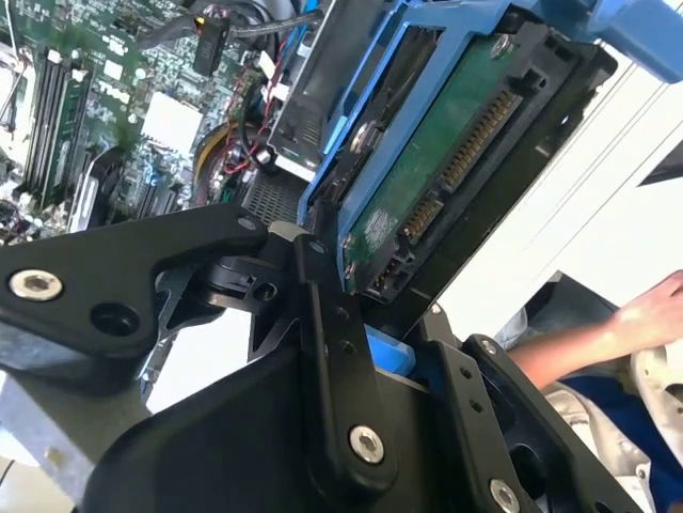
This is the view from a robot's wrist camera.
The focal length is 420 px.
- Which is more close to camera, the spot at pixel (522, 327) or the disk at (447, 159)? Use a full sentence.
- Looking at the spot at pixel (522, 327) and the disk at (447, 159), what sits nearer the lens is the disk at (447, 159).
